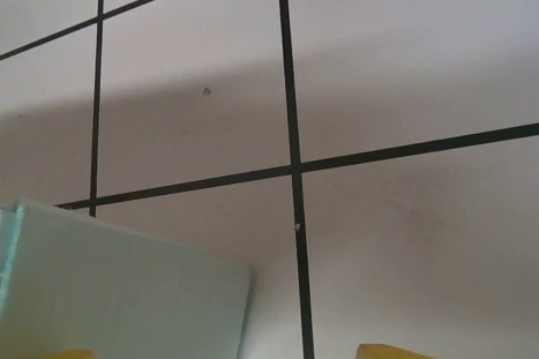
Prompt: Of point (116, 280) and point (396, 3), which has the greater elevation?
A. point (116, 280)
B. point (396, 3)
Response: A

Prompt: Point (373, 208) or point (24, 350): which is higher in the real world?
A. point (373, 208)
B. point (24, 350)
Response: B

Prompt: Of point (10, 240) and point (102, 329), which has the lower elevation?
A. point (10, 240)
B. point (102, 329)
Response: B

